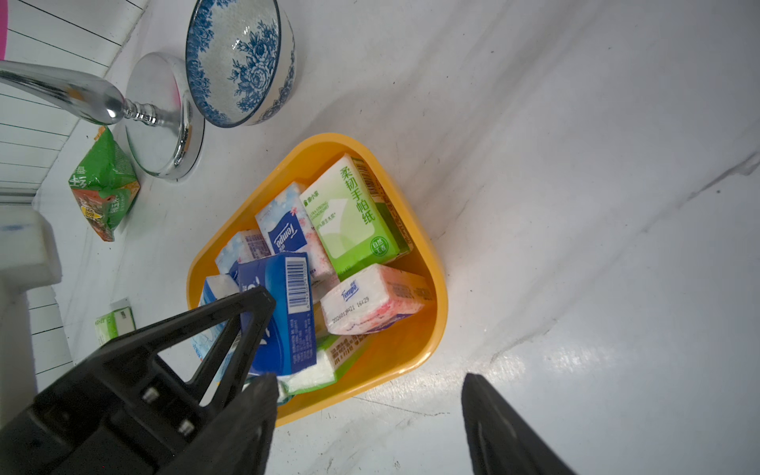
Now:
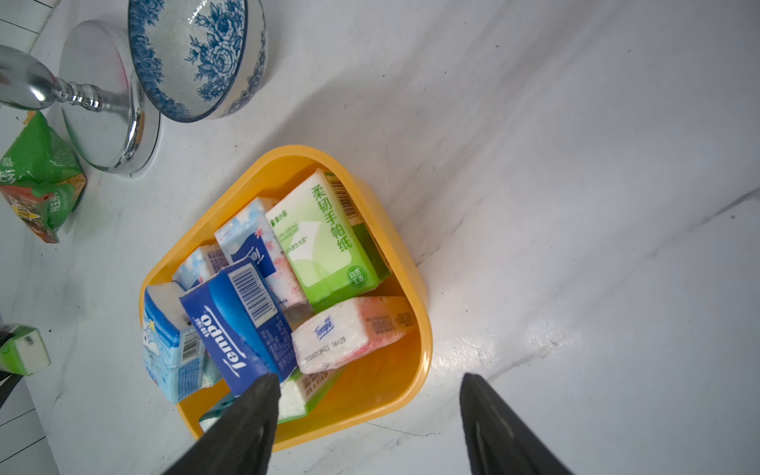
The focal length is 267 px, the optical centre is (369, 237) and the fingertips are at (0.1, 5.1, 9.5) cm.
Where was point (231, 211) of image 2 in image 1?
[270, 195]
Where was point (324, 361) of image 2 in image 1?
[350, 320]
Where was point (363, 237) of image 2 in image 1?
[384, 213]
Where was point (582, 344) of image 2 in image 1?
[581, 320]
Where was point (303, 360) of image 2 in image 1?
[330, 322]
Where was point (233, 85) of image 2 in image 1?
[267, 96]
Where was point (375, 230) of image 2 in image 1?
[396, 205]
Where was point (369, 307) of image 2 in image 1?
[390, 274]
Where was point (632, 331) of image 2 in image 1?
[628, 306]
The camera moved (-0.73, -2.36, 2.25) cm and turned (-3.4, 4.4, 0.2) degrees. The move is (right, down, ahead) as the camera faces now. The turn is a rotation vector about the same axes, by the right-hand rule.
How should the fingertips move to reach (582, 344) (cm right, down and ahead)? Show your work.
Same point in image 1: (581, 320)
Lens distortion: small
Without the rotation = (581, 320) rotated by (3.4, -4.4, -0.2) degrees = (547, 298)
Parallax in y = 298 - 344 = -46 px
Pixels from centre = 298 - 237 = 61 px
Depth = (focal length * move down - pixels from centre * move ahead) / parallax = (267 * (-2.36) - 61 * 2.25) / (-46) = (-630.12 - 137.25) / (-46) = -767.37 / (-46) = 16.7 cm
Right of the camera ≈ 13.4 cm
Down from the camera ≈ 6.3 cm
From the fingertips = (right, down, depth) - fingertips = (13.4, 6.3, 16.7) - (0.1, 5.1, 9.5) = (13.3, 1.2, 7.2) cm
Would the fingertips close on that exact spot? no
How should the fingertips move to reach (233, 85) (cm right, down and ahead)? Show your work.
Same point in image 1: (267, 96)
Lens distortion: small, but non-square pixels can throw off triangulation
Estimated depth ≈ 17.8 cm
Right of the camera ≈ -9.1 cm
Down from the camera ≈ -9.5 cm
From the fingertips = (right, down, depth) - fingertips = (-9.1, -9.5, 17.8) - (0.1, 5.1, 9.5) = (-9.2, -14.6, 8.3) cm
Would the fingertips close on that exact spot? no
